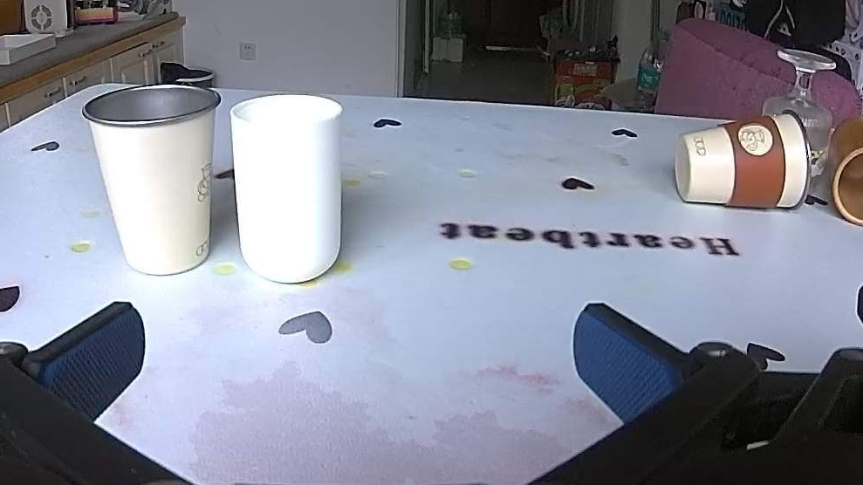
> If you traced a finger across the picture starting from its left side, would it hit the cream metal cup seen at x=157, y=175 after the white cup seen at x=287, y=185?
no
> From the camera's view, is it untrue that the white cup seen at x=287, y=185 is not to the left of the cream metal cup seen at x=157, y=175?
no
